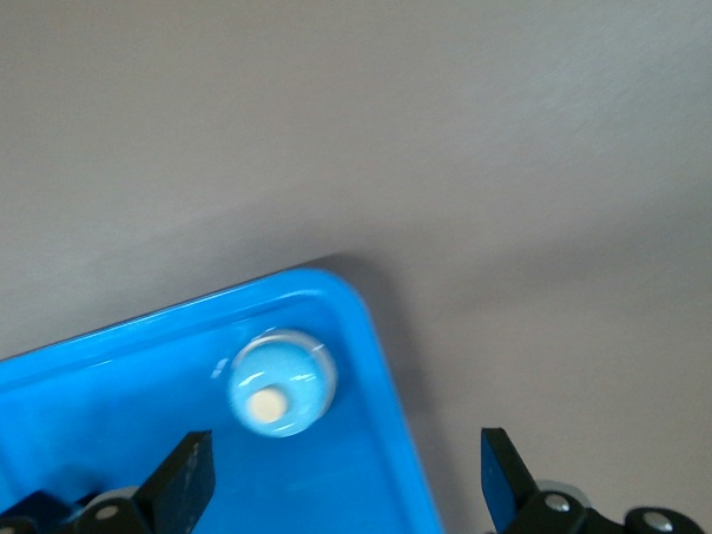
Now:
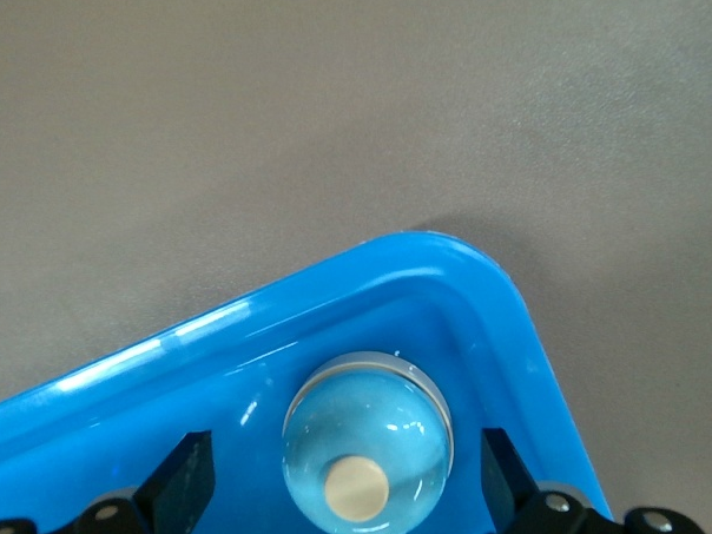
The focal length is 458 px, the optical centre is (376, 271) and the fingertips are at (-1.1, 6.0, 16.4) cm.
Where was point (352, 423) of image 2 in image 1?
[270, 372]
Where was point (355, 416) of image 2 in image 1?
[272, 369]
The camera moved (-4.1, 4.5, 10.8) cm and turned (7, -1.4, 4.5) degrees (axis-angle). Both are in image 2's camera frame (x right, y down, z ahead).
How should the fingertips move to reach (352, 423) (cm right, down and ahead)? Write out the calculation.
Match in image 1: (270, 372)
Lens distortion: small
With the camera's turn undone = (270, 372) rotated by (-7, 1.4, -4.5) degrees = (289, 440)
Parallax in x = 289 - 352 = -63 px
Pixels from centre = 289 - 376 = -87 px
Depth = (focal length * move right - pixels from centre * move ahead) / parallax = (458 * (-4.1) - (-87) * 10.8) / (-63) = (-1877.8 - (-939.6)) / (-63) = -938.2 / (-63) = 14.9 cm
Right of the camera = (x - centre x) * depth / focal length = (352 - 376) * 14.9 / 458 = -0.8 cm
Down from the camera = (y - centre y) * depth / focal length = (423 - 271) * 14.9 / 458 = 4.9 cm
From the fingertips = (right, down, depth) - fingertips = (-0.8, 4.9, 14.9) - (-1.1, 6.0, 16.4) = (0.3, -1.1, -1.5) cm
Between the fingers? maybe
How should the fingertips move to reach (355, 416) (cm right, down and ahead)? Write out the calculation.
Match in image 1: (272, 369)
Lens distortion: small
With the camera's turn undone = (272, 369) rotated by (-7, 1.4, -4.5) degrees = (291, 436)
Parallax in x = 291 - 355 = -64 px
Pixels from centre = 291 - 376 = -85 px
Depth = (focal length * move right - pixels from centre * move ahead) / parallax = (458 * (-4.1) - (-85) * 10.8) / (-64) = (-1877.8 - (-918)) / (-64) = -959.8 / (-64) = 15.0 cm
Right of the camera = (x - centre x) * depth / focal length = (355 - 376) * 15.0 / 458 = -0.7 cm
Down from the camera = (y - centre y) * depth / focal length = (416 - 271) * 15.0 / 458 = 4.7 cm
From the fingertips = (right, down, depth) - fingertips = (-0.7, 4.7, 15.0) - (-1.1, 6.0, 16.4) = (0.4, -1.3, -1.4) cm
Between the fingers? maybe
